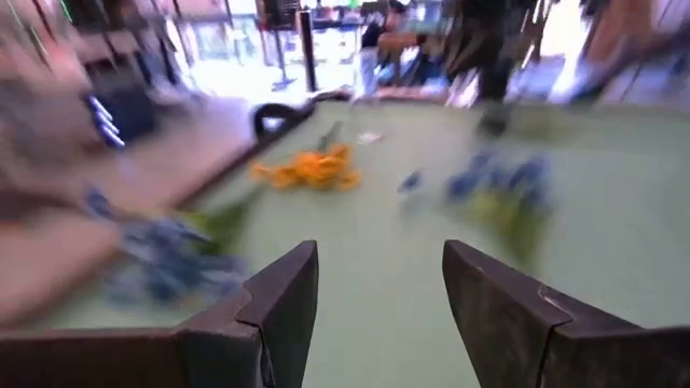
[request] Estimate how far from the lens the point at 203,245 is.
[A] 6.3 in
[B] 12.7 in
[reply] [B]
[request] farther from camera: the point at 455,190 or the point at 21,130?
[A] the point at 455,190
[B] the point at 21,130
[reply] [B]
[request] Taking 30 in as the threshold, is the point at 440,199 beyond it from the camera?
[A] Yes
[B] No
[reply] [B]
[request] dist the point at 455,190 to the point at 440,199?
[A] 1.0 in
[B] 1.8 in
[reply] [A]
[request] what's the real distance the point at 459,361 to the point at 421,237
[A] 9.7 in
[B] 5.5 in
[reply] [B]
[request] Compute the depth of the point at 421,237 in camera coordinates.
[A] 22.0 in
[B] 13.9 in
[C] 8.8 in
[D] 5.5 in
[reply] [B]
